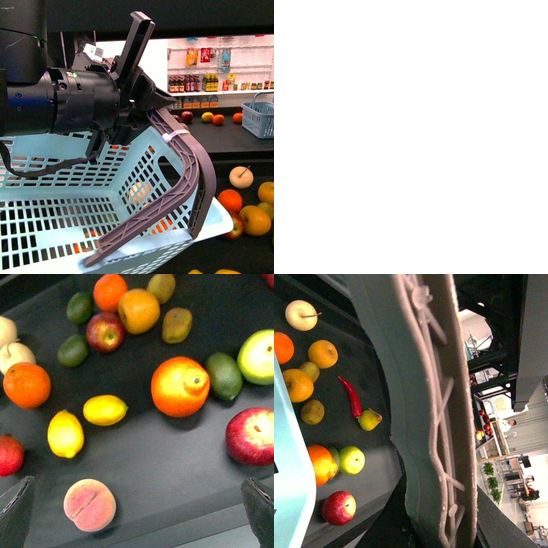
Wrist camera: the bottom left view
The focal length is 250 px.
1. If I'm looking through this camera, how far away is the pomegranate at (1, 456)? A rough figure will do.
The pomegranate at (1, 456) sits 45 cm from the camera.
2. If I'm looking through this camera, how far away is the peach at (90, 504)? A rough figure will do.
The peach at (90, 504) sits 37 cm from the camera.
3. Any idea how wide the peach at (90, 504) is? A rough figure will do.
Measured across, the peach at (90, 504) comes to 8 cm.
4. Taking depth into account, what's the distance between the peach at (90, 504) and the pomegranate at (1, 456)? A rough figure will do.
Measured point to point, the peach at (90, 504) and the pomegranate at (1, 456) are 20 cm apart.
